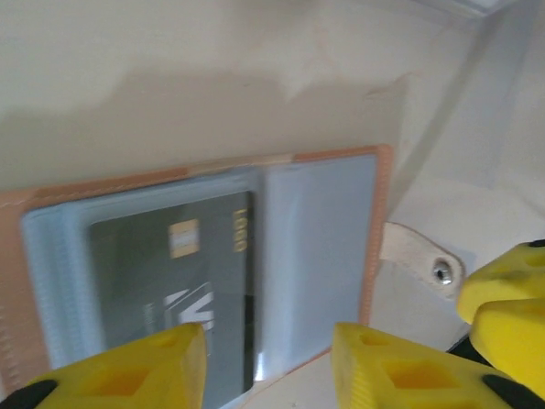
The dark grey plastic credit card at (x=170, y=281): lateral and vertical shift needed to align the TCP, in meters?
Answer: left 0.030 / up 0.004
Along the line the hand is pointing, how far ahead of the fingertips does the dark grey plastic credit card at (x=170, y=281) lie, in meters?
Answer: 0.020
